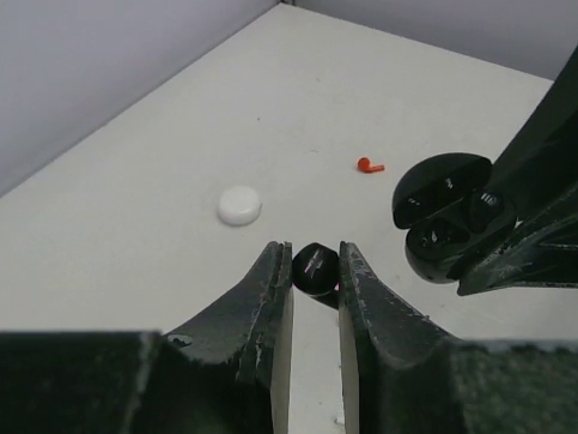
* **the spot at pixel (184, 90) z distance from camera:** 70.3 cm.
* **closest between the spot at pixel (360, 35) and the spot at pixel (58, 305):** The spot at pixel (58, 305).
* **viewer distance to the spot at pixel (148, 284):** 49.3 cm.
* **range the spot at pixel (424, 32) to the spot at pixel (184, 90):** 39.5 cm.
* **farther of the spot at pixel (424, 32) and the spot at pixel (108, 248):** The spot at pixel (424, 32).
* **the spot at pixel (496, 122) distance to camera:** 58.3 cm.
